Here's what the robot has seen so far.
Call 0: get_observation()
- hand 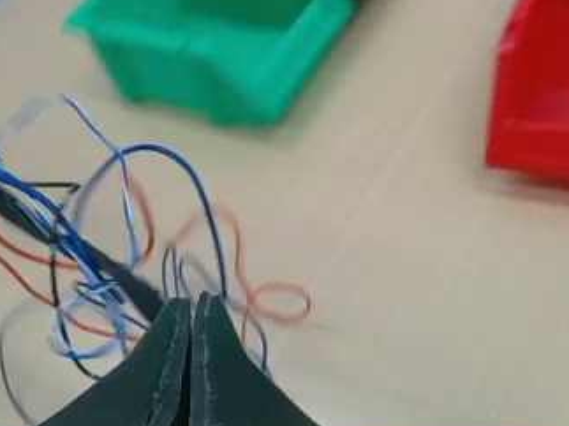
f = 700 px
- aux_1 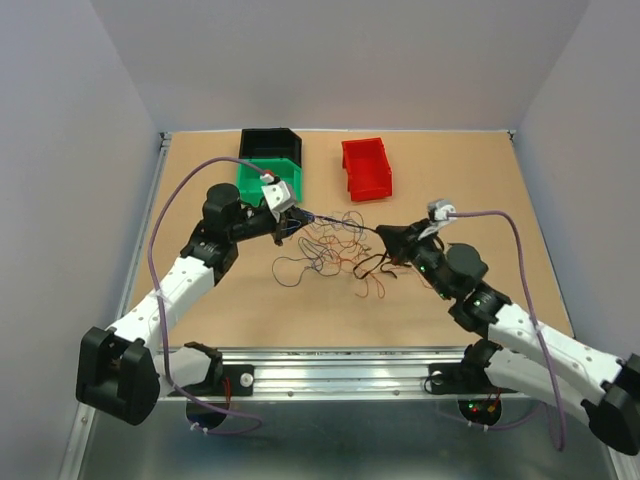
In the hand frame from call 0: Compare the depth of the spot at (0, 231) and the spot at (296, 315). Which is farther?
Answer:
the spot at (0, 231)
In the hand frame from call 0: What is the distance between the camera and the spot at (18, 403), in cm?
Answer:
40.4 centimetres
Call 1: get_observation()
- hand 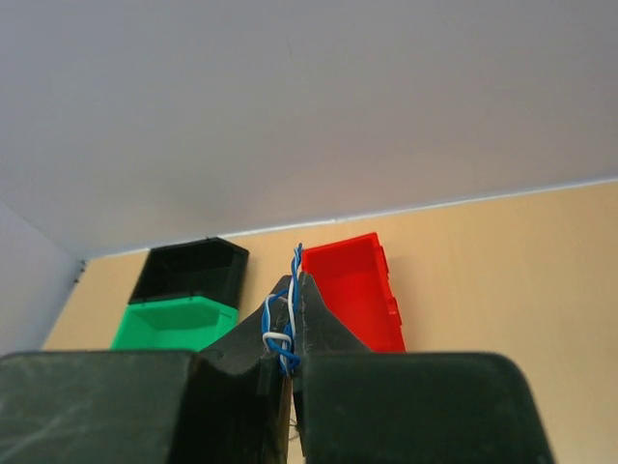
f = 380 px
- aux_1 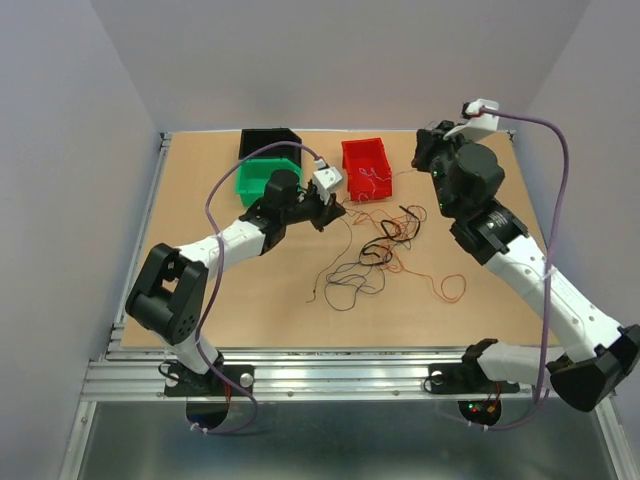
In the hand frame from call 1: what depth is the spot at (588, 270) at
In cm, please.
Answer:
51.7 centimetres
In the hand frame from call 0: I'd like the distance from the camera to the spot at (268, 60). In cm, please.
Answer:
48.1 centimetres
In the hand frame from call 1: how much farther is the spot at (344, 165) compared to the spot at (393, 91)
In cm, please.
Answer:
11.2 centimetres
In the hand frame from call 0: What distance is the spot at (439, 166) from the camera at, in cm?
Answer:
43.8 centimetres
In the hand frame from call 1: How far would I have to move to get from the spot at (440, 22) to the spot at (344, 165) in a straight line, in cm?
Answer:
24.7 centimetres
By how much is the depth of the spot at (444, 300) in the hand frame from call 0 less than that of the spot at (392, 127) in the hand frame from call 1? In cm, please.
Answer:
17.1 centimetres
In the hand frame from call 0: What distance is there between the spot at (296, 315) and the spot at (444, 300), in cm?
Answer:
8.1 centimetres
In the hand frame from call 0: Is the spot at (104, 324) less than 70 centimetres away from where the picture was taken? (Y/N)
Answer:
Y
